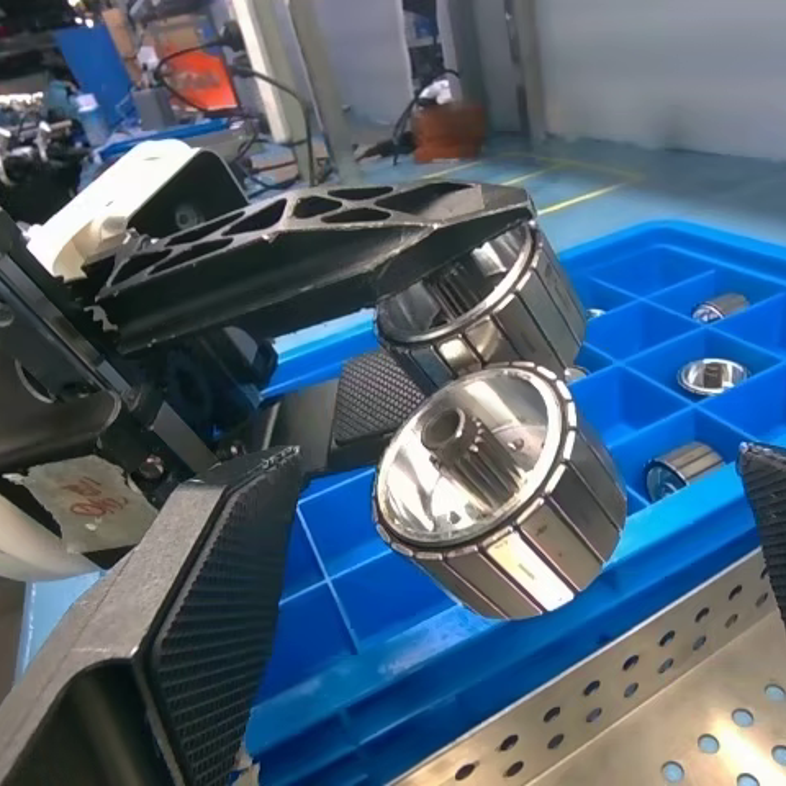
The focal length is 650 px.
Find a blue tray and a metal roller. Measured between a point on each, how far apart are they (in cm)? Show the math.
Blue tray: at (380, 672), depth ≈ 18.1 cm
Metal roller: at (541, 508), depth ≈ 9.2 cm
Offset in the image plane ≈ 6.9 cm
Depth offset = 18.1 − 9.2 = 8.9 cm
Total distance = √(offset in the image plane² + depth offset²) = √(6.9² + 8.9²) = 11.3 cm
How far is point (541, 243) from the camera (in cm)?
11.0
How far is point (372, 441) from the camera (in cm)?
14.0
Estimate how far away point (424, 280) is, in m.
0.112
